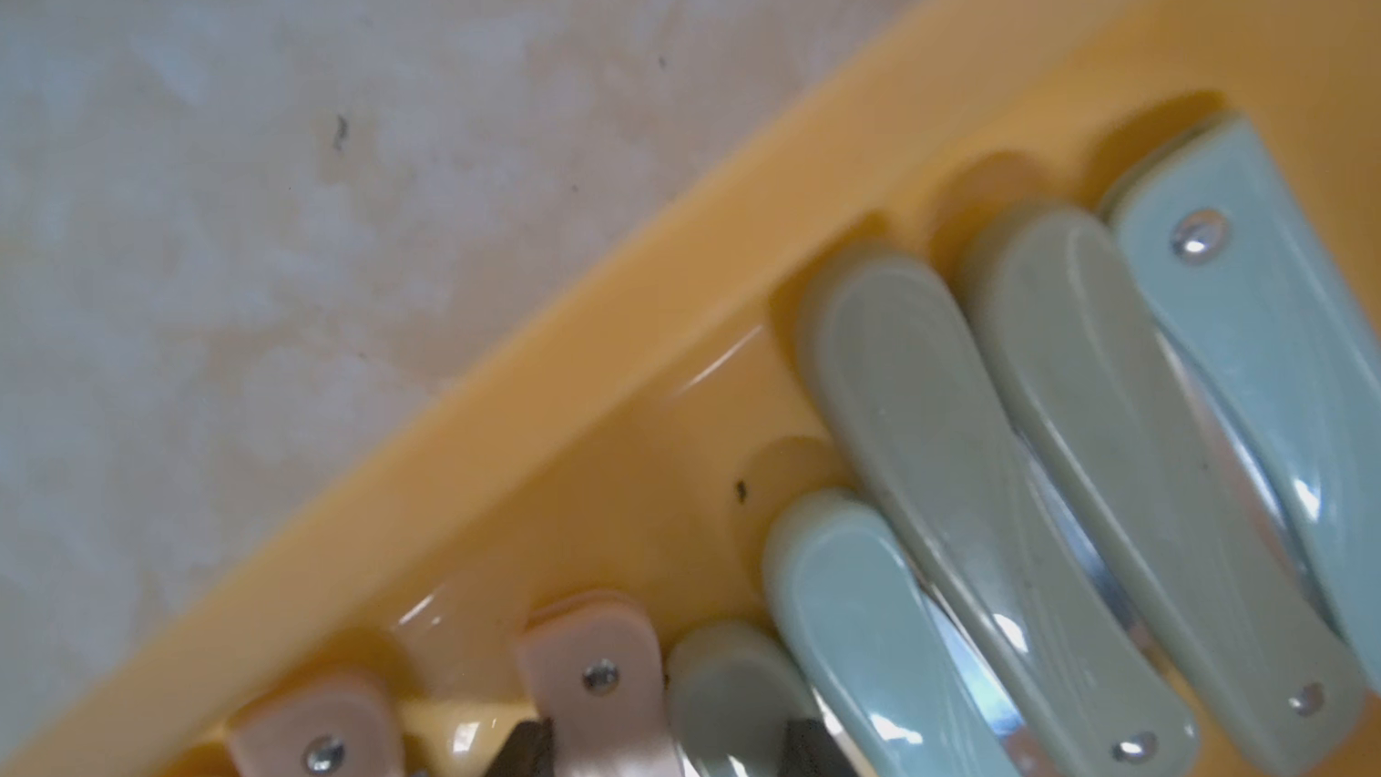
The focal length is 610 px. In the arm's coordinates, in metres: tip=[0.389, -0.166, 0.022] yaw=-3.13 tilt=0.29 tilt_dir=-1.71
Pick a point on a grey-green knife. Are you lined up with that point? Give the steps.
Grey-green knife: at (731, 692)
Spot straight below the gripper: (644, 728)
Offset right in the image ≈ 0.013 m
Offset up in the image ≈ 0.008 m
Image right, in the arm's axes = (cos(yaw), sin(yaw)) = (cos(-3.13), sin(-3.13)) = (-1.000, -0.012)
Image up, in the arm's axes = (-sin(yaw), cos(yaw)) = (0.012, -1.000)
Move = offset right × image right + offset up × image up = 0.013 × (-1.000, -0.012) + 0.008 × (0.012, -1.000) = (-0.013, -0.008) m
New position = tip + move = (0.389, -0.166) + (-0.013, -0.008) = (0.376, -0.174) m
Length of the move = √((-0.013)² + (-0.008)²) = 0.015 m
Lined up (within 0.02 m)? 0.015 < 0.02, so yes
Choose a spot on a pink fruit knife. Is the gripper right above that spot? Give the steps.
Pink fruit knife: at (607, 758)
Spot straight below the gripper: (644, 728)
Offset right in the image ≈ -0.006 m
Offset up in the image ≈ -0.002 m
Image right, in the arm's axes = (cos(yaw), sin(yaw)) = (cos(-3.13), sin(-3.13)) = (-1.000, -0.012)
Image up, in the arm's axes = (-sin(yaw), cos(yaw)) = (0.012, -1.000)
Move = offset right × image right + offset up × image up = -0.006 × (-1.000, -0.012) + (-0.002) × (0.012, -1.000) = (0.006, 0.002) m
New position = tip + move = (0.389, -0.166) + (0.006, 0.002) = (0.395, -0.164) m
Length of the move = √(0.006² + 0.002²) = 0.006 m
Lined up (within 0.02 m)? 0.006 < 0.02, so yes
